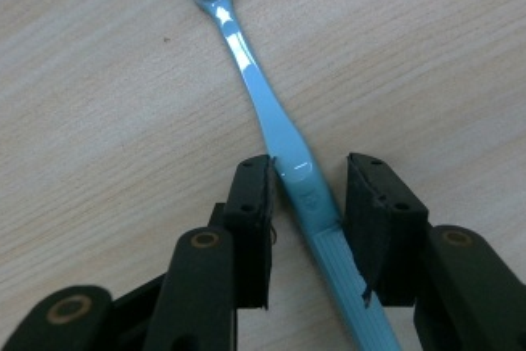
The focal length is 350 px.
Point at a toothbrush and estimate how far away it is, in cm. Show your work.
Pixel: (325, 248)
Opposite edges: (275, 163), (307, 148)
Size in the image = sqrt((307 - 275)**2 + (163 - 148)**2) = 35 px
True size ~ 1.1 cm
Distance = focal length * true size / size in the image = 350 * 1.1 / 35 = 11.0 cm
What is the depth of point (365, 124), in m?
0.11
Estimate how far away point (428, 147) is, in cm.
10.7
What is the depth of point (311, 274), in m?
0.11
